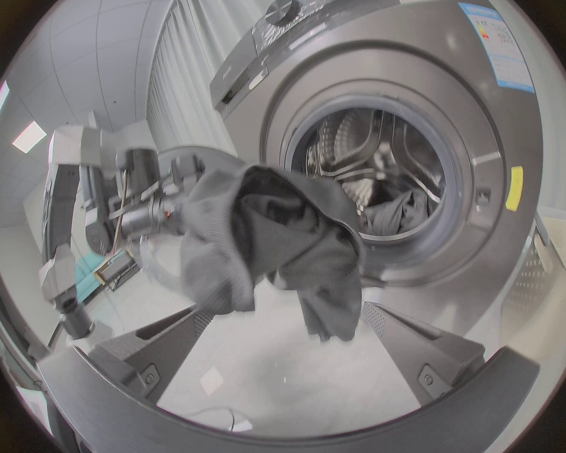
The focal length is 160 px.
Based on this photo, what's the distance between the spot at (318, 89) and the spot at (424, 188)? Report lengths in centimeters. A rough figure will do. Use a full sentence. The straight-line distance between the spot at (318, 89) and the spot at (424, 188) is 41 centimeters.
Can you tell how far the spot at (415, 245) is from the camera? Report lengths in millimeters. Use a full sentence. In camera coordinates, the spot at (415, 245) has a depth of 231 millimeters.
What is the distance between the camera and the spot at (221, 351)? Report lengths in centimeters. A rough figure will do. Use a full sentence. In this image, the depth of the spot at (221, 351) is roughly 52 centimeters.
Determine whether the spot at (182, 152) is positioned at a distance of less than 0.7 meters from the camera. Yes.
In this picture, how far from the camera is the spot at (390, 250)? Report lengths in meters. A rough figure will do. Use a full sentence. The depth of the spot at (390, 250) is 0.29 meters.
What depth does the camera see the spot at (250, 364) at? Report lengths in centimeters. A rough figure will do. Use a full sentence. From the viewpoint of this photo, the spot at (250, 364) is 45 centimeters away.
